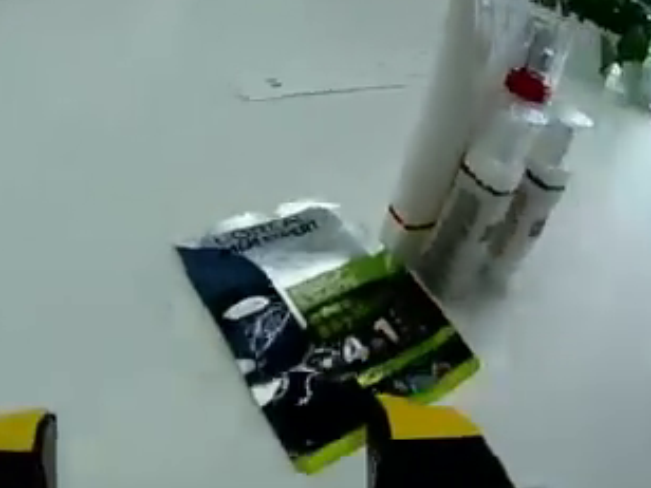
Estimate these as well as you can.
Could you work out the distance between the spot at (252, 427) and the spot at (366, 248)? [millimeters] They're about 131mm apart.
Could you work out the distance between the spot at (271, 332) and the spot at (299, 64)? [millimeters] They're about 370mm apart.
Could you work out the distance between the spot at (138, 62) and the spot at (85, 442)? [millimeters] They're about 405mm apart.
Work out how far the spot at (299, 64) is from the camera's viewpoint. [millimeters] About 489mm.
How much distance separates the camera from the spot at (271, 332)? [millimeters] Maybe 217mm.
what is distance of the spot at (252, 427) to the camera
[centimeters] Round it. Depth: 18cm.
